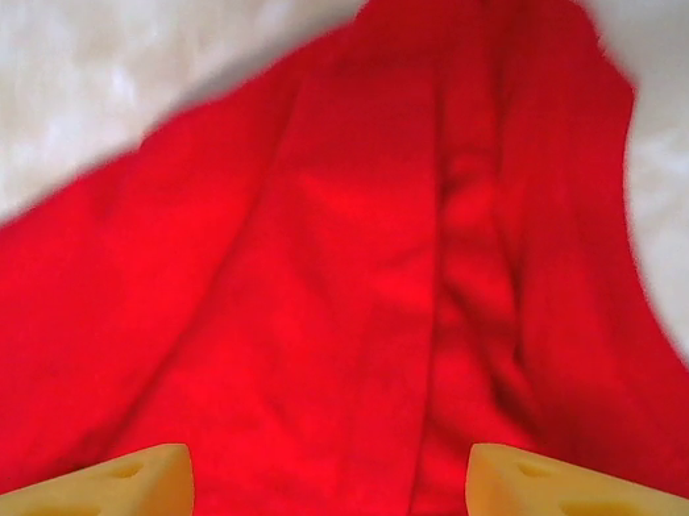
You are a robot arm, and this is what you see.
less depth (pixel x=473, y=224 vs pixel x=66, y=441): Pixel x=473, y=224
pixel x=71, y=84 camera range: 24.7 centimeters
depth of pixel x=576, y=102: 18.0 centimeters
